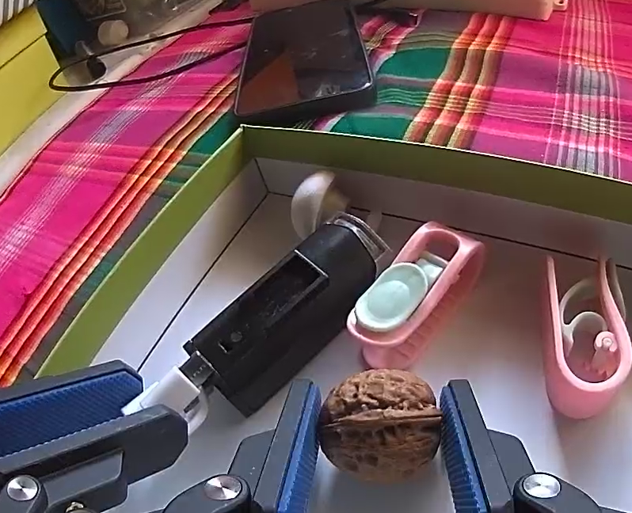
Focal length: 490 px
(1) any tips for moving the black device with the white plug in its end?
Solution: Grip it gently around the black body and avoid pulling on the white plug.
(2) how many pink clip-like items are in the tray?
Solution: There are two pink clip-like items in the tray.
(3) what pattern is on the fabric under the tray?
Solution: It has a multicolored plaid pattern, mostly pink with green, orange and white stripes.
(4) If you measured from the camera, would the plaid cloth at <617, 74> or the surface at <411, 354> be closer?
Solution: The surface at <411, 354>
